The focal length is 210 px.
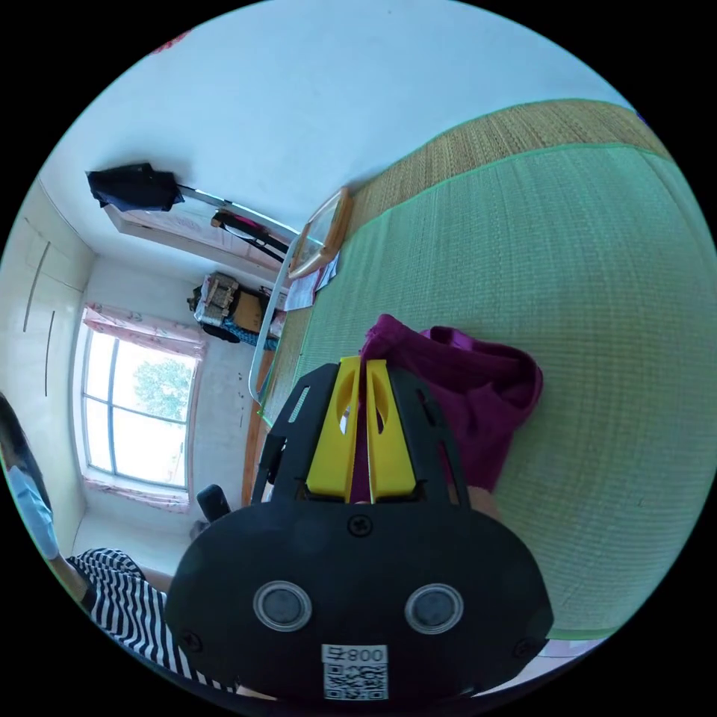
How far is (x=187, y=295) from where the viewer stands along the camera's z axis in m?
2.616

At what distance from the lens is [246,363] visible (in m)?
3.449

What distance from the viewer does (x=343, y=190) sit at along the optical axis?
0.818m

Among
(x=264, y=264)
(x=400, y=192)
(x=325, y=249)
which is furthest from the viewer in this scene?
(x=264, y=264)

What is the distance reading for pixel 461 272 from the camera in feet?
1.221

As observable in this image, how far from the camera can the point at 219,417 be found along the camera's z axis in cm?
331.4

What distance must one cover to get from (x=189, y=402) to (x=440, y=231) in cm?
432.9

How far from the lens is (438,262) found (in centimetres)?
42.1

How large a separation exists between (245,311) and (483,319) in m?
3.025

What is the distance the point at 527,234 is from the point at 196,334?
399.5 cm

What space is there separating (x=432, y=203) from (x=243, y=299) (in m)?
2.852

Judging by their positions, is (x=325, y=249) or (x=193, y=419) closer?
(x=325, y=249)

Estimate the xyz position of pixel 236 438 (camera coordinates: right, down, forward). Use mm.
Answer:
(-2450, 1407, 3527)

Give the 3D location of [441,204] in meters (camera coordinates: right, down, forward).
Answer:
(0.211, -0.426, 0.435)

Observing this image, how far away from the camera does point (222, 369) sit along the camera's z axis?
10.573ft

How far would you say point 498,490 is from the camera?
0.232 meters

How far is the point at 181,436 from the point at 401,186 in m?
4.794

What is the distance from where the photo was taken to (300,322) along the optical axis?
38.80 inches

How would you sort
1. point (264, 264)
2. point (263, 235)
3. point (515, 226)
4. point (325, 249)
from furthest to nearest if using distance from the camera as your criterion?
point (264, 264) → point (263, 235) → point (325, 249) → point (515, 226)

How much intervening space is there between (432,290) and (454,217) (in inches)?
8.02

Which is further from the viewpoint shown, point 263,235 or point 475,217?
point 263,235

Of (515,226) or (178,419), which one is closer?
(515,226)

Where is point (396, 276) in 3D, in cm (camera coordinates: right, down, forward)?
(9.3, -23.5, 52.2)
